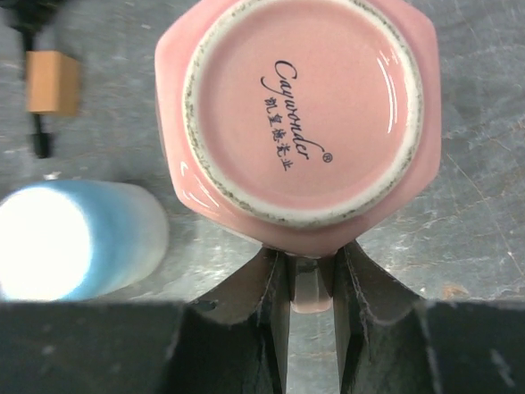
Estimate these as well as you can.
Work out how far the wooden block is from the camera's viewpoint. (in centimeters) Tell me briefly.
Depth: 31.3 cm.

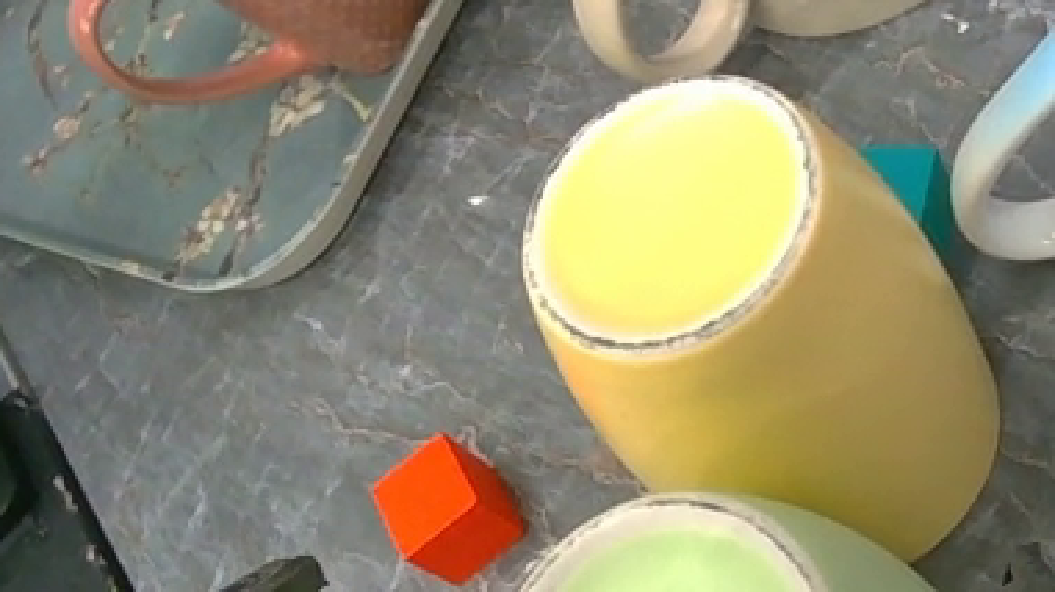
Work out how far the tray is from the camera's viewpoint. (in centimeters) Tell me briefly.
Depth: 42.2 cm.

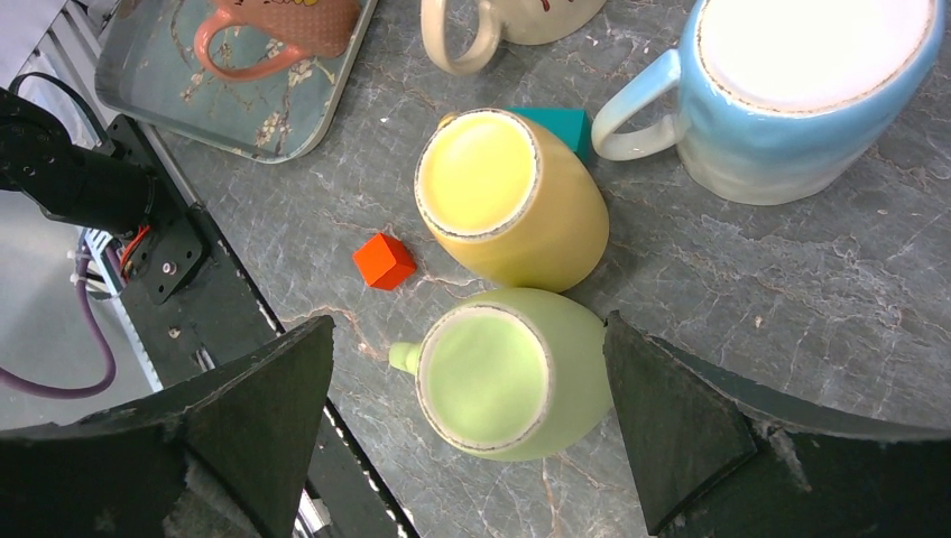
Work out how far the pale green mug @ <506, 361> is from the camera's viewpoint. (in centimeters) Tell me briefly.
Depth: 18.1 cm.

